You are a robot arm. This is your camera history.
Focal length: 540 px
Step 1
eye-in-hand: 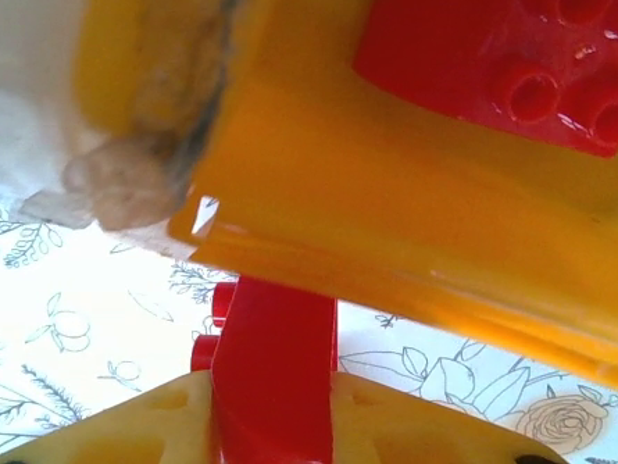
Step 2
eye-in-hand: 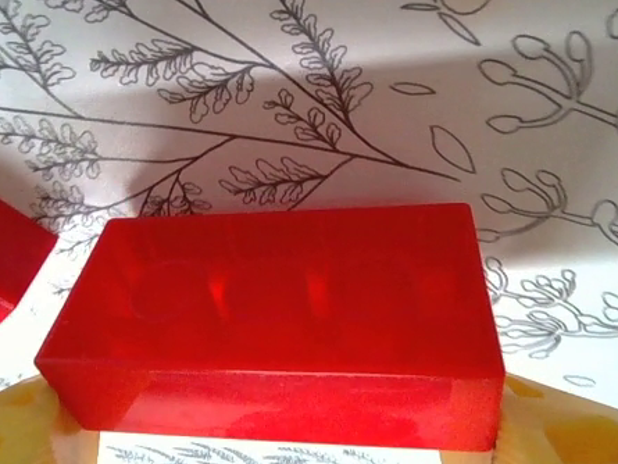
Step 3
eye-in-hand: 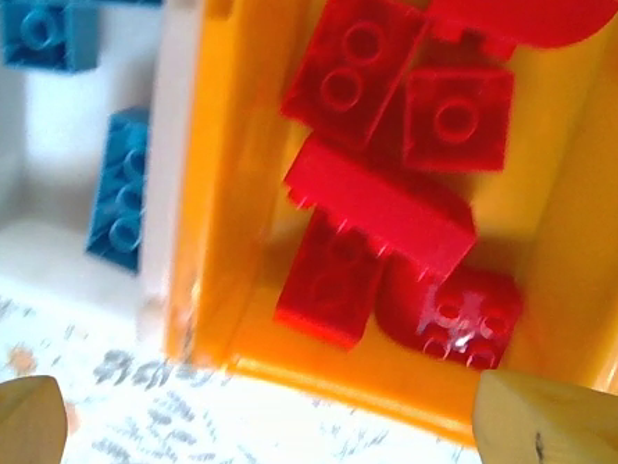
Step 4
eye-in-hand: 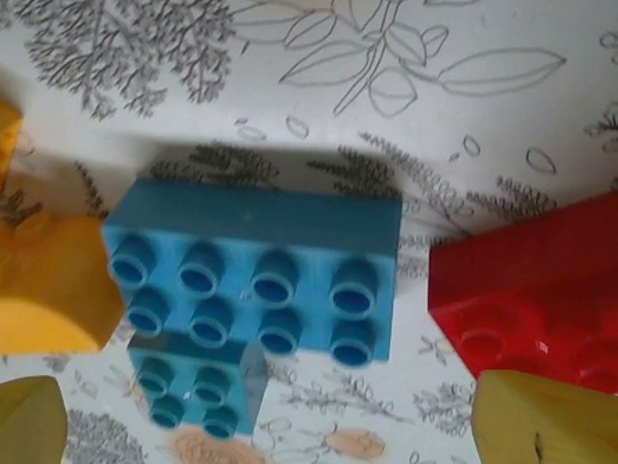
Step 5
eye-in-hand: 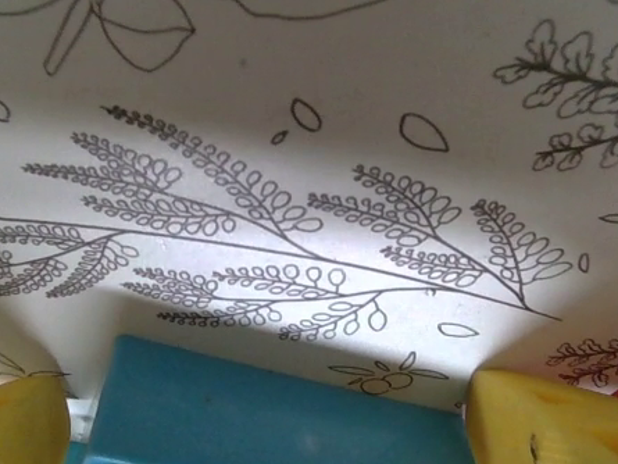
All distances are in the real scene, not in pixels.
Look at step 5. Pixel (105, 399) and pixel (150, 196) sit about three centimetres from each other.
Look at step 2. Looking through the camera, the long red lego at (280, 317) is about eight centimetres away.
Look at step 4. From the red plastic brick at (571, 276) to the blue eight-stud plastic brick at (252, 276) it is six centimetres.
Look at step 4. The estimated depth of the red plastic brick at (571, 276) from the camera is ten centimetres.
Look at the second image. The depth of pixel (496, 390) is seven centimetres.
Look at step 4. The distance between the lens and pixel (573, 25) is nine centimetres.
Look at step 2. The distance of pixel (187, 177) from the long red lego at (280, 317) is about three centimetres.
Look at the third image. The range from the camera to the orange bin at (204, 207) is fourteen centimetres.
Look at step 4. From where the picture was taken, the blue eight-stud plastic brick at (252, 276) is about eleven centimetres away.
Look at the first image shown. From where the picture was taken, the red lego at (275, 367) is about nine centimetres away.
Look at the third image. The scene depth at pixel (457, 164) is eighteen centimetres.
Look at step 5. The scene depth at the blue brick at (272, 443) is eight centimetres.
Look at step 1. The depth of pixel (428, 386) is sixteen centimetres.
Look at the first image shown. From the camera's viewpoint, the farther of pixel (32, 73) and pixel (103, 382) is pixel (103, 382).
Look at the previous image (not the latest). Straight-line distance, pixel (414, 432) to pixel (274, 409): four centimetres.
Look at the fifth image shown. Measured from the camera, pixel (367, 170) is six centimetres away.
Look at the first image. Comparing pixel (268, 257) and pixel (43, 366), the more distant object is pixel (43, 366).
